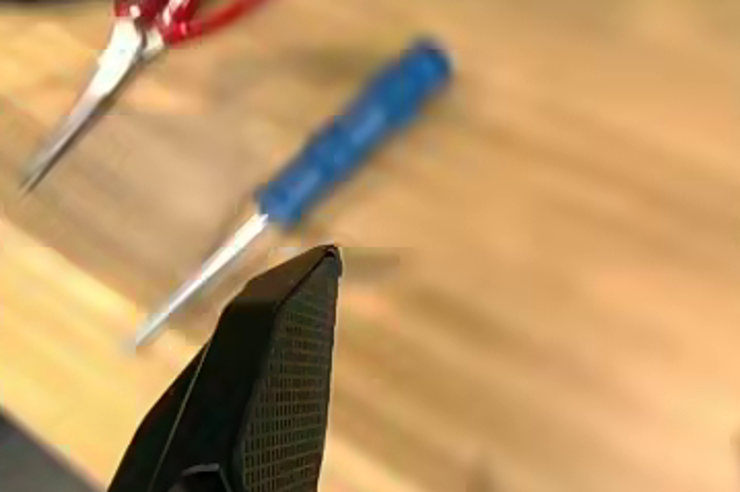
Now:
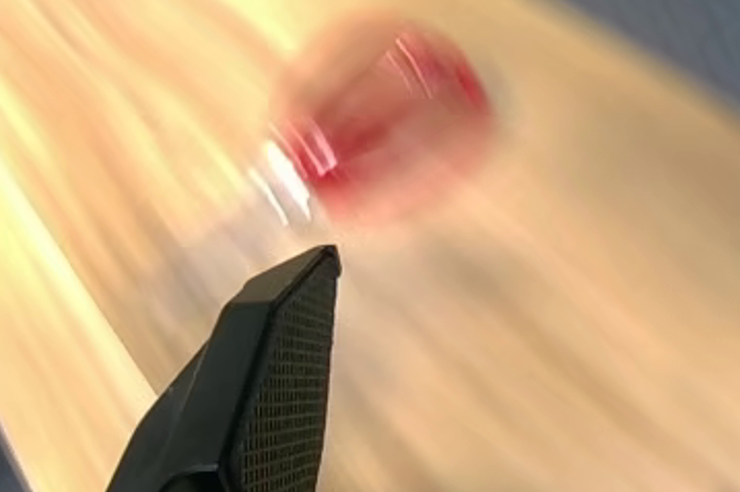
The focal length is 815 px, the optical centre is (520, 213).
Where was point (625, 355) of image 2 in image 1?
[507, 129]
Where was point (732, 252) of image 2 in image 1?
[586, 20]
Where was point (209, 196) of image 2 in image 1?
[75, 86]
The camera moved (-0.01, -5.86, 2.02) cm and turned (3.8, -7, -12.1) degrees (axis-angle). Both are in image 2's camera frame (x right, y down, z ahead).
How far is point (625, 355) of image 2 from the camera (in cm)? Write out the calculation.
In image 1: (507, 129)
Lens distortion: small
Without the rotation = (507, 129) rotated by (-3.8, 7, 12.1) degrees = (618, 192)
Shift in y = 192 - 355 = -163 px
Pixels from centre = 192 - 213 = -21 px
Depth = (focal length * move down - pixels from centre * move ahead) / shift = (815 * (-5.86) - (-21) * 2.02) / (-163) = (-4775.9 - (-42.42)) / (-163) = -4733.48 / (-163) = 29.0 cm
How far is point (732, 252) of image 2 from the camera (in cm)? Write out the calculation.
In image 1: (586, 20)
Lens distortion: small
Without the rotation = (586, 20) rotated by (-3.8, 7, 12.1) degrees = (719, 101)
Shift in y = 101 - 252 = -151 px
Pixels from centre = 101 - 213 = -112 px
Depth = (focal length * move down - pixels from centre * move ahead) / shift = (815 * (-5.86) - (-112) * 2.02) / (-151) = (-4775.9 - (-226.24)) / (-151) = -4549.66 / (-151) = 30.1 cm
